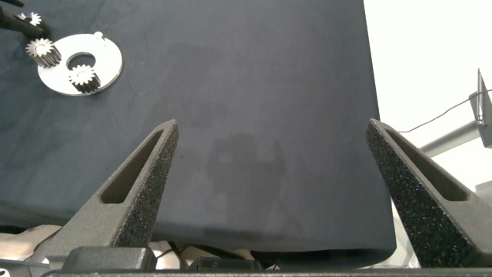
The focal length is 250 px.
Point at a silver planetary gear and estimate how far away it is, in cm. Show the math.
Position in the image: (84, 80)
Endpoints: (73, 85), (94, 72)
Size in the image = sqrt((94 - 73)^2 + (85 - 72)^2) = 25 px
Physical size: about 3.8 cm
Distance from the camera = focal length * physical size / size in the image = 250 * 3.8 / 25 = 38.0 cm
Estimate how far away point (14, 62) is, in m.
0.441
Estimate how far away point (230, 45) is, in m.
0.521
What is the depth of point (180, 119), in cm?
43.8
